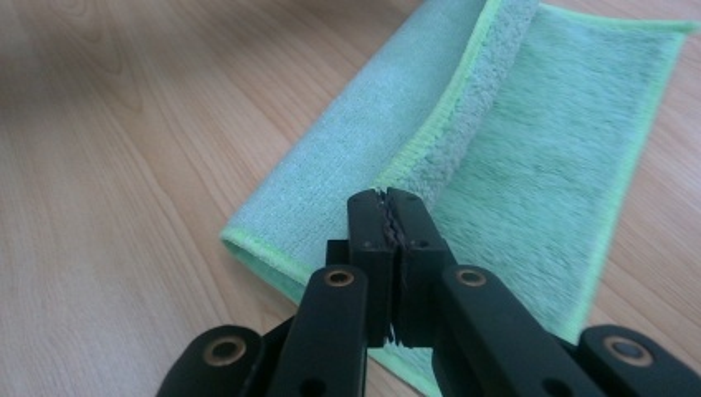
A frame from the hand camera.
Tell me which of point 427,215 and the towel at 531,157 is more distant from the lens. the towel at 531,157
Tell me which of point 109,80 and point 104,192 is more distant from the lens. point 109,80
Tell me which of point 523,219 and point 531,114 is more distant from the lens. point 531,114
